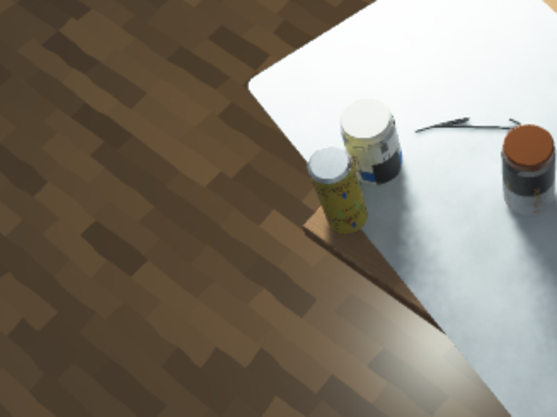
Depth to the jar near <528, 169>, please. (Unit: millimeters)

1090

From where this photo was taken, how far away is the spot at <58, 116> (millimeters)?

2661

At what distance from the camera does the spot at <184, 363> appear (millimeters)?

2219

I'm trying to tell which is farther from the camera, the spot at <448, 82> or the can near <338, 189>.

spot at <448, 82>

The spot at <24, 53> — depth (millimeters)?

2802

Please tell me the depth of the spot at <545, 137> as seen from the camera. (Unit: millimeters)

1098

